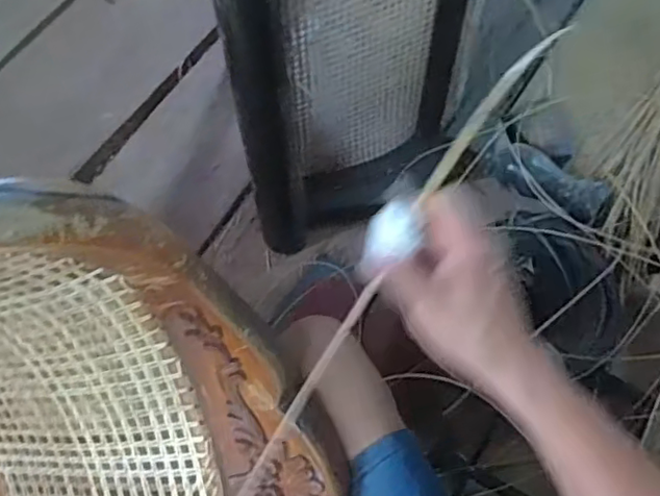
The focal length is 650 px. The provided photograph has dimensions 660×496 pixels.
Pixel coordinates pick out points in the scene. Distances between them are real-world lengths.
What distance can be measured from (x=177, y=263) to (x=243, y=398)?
147mm

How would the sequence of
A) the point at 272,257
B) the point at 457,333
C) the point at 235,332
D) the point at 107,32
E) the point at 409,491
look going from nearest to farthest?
the point at 457,333 < the point at 235,332 < the point at 409,491 < the point at 272,257 < the point at 107,32

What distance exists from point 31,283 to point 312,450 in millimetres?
258

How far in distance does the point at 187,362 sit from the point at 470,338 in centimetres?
24.9

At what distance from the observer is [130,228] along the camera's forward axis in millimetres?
430

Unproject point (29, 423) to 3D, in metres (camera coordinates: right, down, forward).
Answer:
(-0.287, 0.168, 0.602)

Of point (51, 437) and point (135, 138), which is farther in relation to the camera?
point (135, 138)

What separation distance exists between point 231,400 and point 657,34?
116.6cm

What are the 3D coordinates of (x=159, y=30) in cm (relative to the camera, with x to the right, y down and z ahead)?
(-37.8, -47.5, 149.7)

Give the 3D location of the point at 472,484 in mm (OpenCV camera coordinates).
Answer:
(218, 364, 968)

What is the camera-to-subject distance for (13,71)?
1.292 meters

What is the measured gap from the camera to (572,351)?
0.938 meters

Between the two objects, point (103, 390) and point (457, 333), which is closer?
point (457, 333)

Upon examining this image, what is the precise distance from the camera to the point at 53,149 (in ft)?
4.446

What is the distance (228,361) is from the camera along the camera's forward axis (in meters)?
0.532

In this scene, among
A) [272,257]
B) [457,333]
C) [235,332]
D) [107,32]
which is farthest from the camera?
[107,32]

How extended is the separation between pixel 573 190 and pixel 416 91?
0.313m

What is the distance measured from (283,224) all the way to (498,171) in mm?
397

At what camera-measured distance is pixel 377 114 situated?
43.89 inches

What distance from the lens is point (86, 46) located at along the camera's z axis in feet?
4.566

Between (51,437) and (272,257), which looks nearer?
(51,437)

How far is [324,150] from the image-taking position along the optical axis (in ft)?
3.667

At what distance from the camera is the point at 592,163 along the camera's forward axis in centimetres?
123.1
